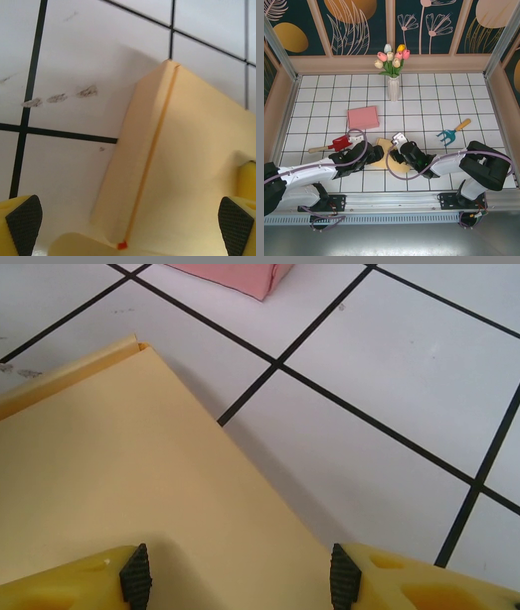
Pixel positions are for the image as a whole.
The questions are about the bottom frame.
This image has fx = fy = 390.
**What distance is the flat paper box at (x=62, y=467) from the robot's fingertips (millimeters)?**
58 mm

